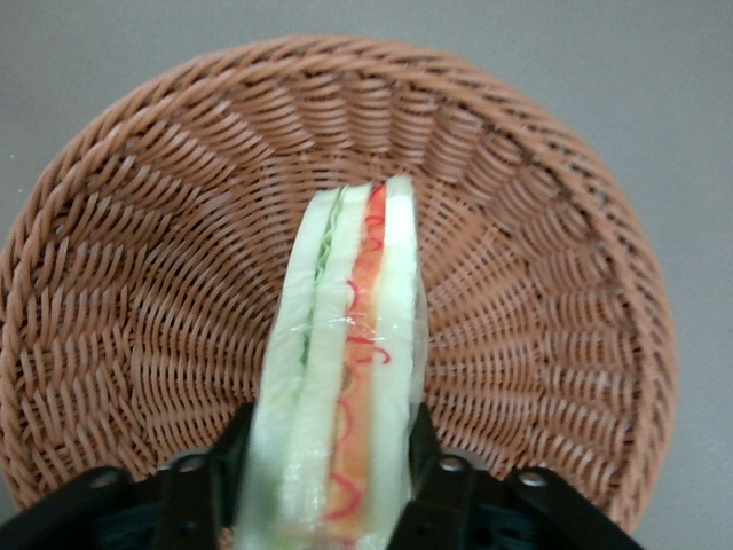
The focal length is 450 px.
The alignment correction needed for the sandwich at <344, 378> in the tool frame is 3 mm right and 22 mm up.
